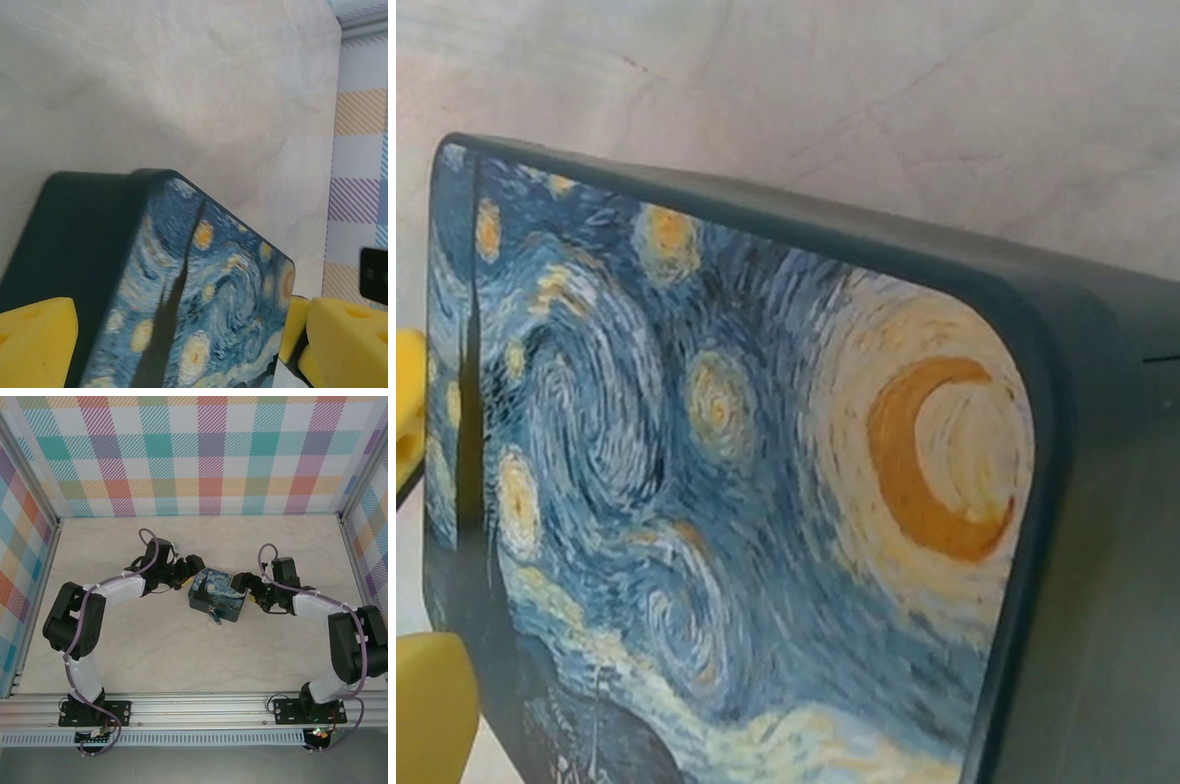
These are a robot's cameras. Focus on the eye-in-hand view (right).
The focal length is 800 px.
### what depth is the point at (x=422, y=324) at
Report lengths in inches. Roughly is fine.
18 in

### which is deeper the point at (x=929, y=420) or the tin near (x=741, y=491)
The tin near (x=741, y=491)

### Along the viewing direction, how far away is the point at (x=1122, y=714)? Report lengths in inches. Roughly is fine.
4 in

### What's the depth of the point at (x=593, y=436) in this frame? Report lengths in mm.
134 mm

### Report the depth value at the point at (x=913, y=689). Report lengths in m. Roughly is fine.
0.08 m

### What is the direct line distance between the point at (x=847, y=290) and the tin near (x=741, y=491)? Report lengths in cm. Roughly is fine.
3 cm

